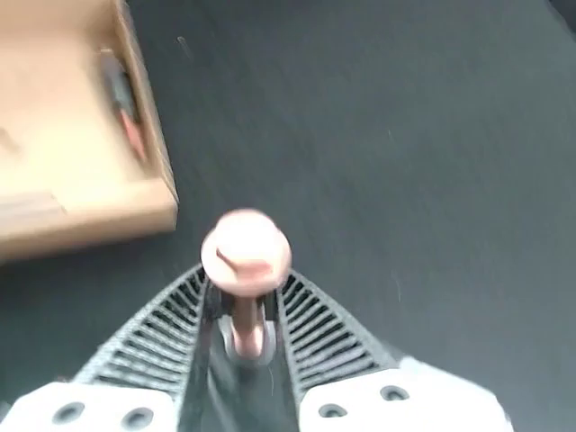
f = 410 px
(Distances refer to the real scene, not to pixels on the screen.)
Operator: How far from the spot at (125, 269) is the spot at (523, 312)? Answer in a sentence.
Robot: The estimated distance from the spot at (125, 269) to the spot at (523, 312) is 32.1 cm.
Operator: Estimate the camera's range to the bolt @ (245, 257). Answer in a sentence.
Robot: The bolt @ (245, 257) has a depth from the camera of 10.6 cm.
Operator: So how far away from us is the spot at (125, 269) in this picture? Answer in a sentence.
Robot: The camera sees the spot at (125, 269) at a depth of 24.2 cm.
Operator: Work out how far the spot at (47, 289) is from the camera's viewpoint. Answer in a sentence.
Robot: From where the picture was taken, the spot at (47, 289) is about 22.4 cm away.
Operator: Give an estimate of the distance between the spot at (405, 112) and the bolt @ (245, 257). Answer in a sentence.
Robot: The vector from the spot at (405, 112) to the bolt @ (245, 257) has a length of 31.2 cm.
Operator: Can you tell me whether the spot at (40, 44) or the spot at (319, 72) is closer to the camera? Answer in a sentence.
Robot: Of the spot at (40, 44) and the spot at (319, 72), the camera is closer to the spot at (40, 44).
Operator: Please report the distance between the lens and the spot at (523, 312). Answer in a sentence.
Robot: Seen from the camera, the spot at (523, 312) lies at a depth of 34.9 cm.
